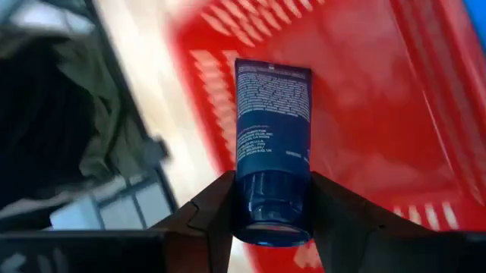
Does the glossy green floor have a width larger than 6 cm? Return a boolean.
no glossy green floor visible
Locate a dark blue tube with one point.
(x=272, y=140)
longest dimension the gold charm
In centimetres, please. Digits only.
not found
